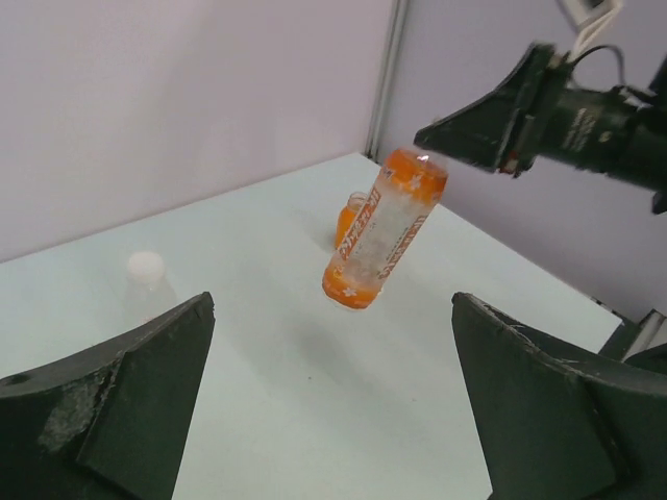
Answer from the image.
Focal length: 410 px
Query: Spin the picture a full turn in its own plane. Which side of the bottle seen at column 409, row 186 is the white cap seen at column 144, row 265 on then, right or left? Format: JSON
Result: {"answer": "left"}
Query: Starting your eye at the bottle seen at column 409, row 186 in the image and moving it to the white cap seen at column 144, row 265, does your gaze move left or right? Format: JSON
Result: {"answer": "left"}
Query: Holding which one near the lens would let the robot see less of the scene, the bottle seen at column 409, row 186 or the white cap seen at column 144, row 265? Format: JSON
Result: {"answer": "the bottle"}
